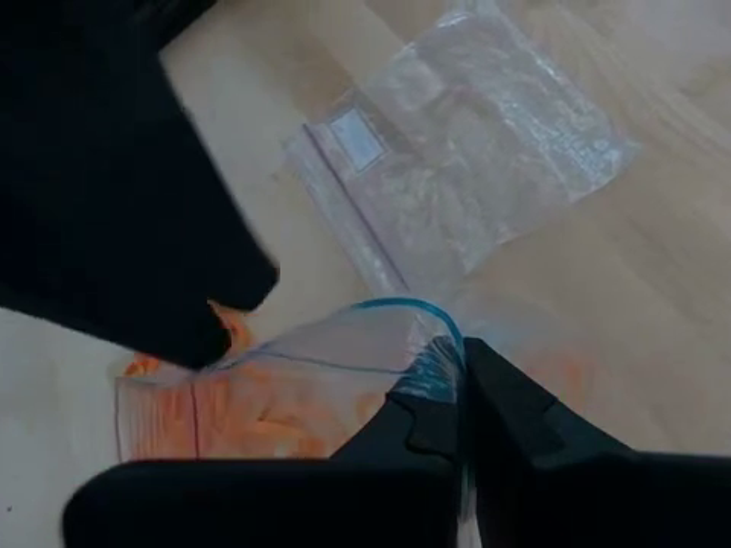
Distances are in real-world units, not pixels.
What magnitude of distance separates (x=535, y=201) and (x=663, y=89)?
0.315 feet

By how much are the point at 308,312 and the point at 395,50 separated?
0.192 m

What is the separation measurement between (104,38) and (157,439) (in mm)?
278

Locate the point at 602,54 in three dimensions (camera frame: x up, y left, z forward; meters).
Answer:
(0.132, -0.142, 0.283)

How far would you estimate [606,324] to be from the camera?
0.779 ft

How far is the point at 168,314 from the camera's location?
120 mm

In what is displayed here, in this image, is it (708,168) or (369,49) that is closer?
(708,168)

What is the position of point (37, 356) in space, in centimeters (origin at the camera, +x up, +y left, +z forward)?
(-6.2, 24.4, 38.3)

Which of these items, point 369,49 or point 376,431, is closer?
point 376,431

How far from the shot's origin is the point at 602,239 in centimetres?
25.1

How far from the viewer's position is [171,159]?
100mm

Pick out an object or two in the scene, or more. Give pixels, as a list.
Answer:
- empty flat clear bag [465,145]

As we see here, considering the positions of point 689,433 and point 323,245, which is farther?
point 323,245

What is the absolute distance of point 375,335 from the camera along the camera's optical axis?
28.3 cm

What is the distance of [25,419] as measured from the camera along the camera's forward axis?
0.368m

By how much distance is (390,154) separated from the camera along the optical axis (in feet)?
1.043

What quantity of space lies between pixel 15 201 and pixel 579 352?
0.230m

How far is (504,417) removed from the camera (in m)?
0.065
